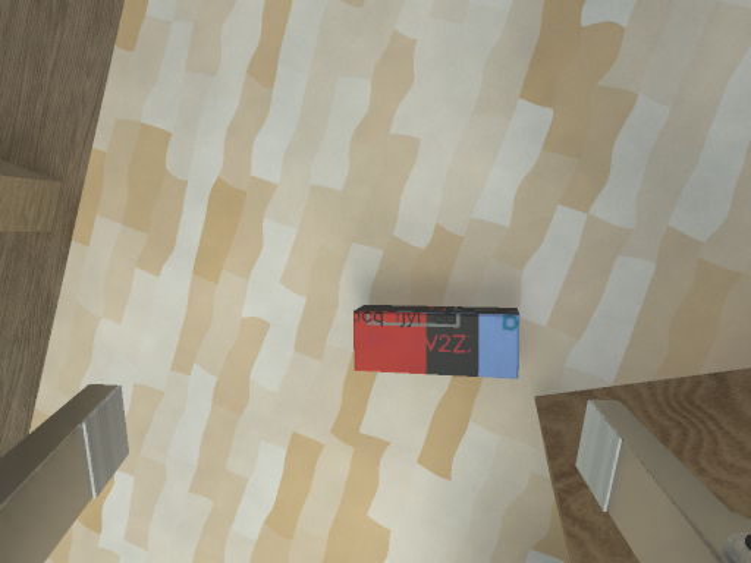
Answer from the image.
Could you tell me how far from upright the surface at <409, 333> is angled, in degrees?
around 90°

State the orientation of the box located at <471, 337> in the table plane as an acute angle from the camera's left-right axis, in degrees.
around 1°

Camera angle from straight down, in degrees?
around 14°

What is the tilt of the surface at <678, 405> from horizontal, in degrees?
around 76°

